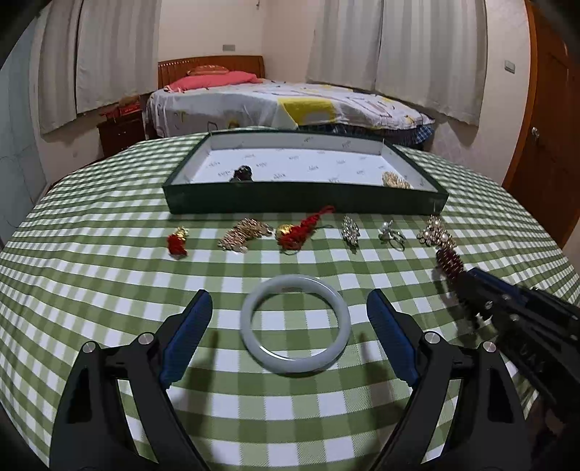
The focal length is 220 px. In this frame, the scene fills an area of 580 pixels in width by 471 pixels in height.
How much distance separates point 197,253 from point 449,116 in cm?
186.0

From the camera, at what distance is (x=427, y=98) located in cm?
119.9

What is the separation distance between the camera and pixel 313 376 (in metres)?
0.110

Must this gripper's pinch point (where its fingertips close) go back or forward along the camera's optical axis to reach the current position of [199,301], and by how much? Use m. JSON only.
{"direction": "back", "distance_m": 0.031}

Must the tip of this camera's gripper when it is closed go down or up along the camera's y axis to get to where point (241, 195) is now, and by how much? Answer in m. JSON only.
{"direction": "up", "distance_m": 0.072}

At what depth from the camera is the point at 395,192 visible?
22.2 centimetres

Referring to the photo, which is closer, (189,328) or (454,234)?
(189,328)

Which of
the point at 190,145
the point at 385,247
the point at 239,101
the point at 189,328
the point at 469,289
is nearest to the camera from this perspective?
the point at 189,328

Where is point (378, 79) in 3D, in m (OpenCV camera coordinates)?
(0.749, -1.318, 1.460)

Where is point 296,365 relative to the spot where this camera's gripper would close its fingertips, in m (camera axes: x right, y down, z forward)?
(0.004, 0.039, -0.020)

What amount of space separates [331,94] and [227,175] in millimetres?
1047

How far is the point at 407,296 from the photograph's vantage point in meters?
0.155

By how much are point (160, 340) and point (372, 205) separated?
0.228 meters

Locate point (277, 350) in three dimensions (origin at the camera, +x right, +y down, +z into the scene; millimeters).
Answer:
(-8, 70, 122)

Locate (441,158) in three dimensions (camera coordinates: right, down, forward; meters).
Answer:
(0.473, -0.235, 0.555)

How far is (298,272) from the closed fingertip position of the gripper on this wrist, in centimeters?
4.3

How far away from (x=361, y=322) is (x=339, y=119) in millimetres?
724

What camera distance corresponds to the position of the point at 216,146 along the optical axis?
372mm

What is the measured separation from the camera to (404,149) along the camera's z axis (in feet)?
1.847

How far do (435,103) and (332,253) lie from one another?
177.1 cm

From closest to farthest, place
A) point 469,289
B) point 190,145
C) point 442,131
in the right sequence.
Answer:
1. point 469,289
2. point 190,145
3. point 442,131

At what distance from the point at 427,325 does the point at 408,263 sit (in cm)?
6.6

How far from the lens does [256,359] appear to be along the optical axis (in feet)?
0.382

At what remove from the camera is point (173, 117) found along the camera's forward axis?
117.2 centimetres

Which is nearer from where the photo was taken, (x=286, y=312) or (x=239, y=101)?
(x=286, y=312)

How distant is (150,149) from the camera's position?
0.399 m
